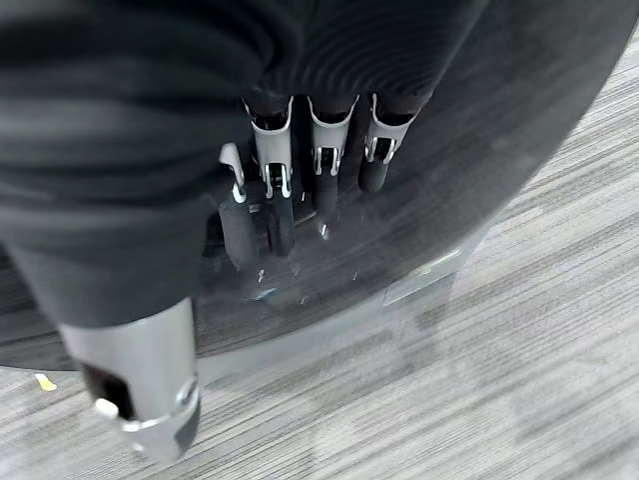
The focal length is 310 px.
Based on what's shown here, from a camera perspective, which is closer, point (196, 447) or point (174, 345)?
point (174, 345)

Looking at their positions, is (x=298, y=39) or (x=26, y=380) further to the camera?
(x=26, y=380)

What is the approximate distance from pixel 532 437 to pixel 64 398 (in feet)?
2.657

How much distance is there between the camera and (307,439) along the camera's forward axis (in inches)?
20.42

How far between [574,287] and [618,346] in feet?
0.356

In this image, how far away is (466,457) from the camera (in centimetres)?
47.6

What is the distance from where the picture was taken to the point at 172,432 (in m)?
0.079

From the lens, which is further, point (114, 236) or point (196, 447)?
point (196, 447)

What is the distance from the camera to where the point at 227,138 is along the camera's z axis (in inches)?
2.49

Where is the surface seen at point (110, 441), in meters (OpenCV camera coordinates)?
(-0.346, 0.332, 0.562)

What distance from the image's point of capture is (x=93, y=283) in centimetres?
5.6

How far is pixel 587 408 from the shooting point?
475 millimetres

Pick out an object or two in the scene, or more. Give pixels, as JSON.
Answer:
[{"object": "dark glass", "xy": [500, 150]}]

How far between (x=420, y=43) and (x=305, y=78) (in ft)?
0.085

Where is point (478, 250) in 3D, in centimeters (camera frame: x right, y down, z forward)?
(33.6, -0.9, 60.8)

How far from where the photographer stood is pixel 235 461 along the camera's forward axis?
526 mm

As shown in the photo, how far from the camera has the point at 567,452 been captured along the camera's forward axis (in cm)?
45.7

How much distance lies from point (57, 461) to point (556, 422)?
2.733ft
